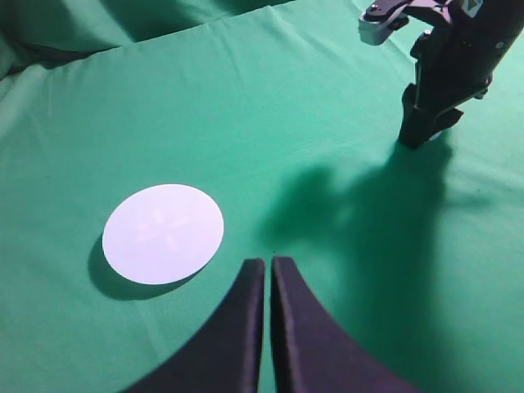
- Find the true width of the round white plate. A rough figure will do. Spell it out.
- five inches
